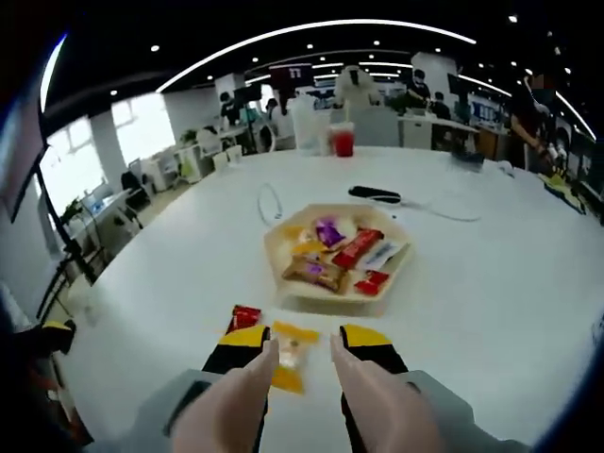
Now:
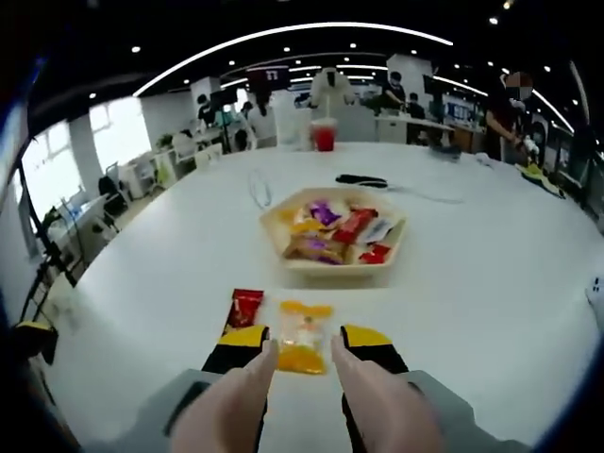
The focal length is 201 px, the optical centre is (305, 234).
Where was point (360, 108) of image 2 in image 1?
[384, 108]
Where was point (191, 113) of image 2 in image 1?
[215, 109]
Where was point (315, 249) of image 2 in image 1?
[312, 274]
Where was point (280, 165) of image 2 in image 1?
[297, 171]
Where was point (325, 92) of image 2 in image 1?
[348, 91]
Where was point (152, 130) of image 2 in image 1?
[176, 125]
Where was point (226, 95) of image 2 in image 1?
[250, 92]
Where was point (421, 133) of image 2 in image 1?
[446, 134]
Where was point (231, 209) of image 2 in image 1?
[243, 220]
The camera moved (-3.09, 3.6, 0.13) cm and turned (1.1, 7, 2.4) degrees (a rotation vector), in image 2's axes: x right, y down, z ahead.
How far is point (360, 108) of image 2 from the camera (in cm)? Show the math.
Same point in image 1: (384, 108)
Lens distortion: too large to triangulate
Estimated depth ≈ 111.5 cm
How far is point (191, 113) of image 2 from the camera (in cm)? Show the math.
Same point in image 1: (215, 109)
Lens distortion: too large to triangulate
Estimated depth ≈ 474.1 cm
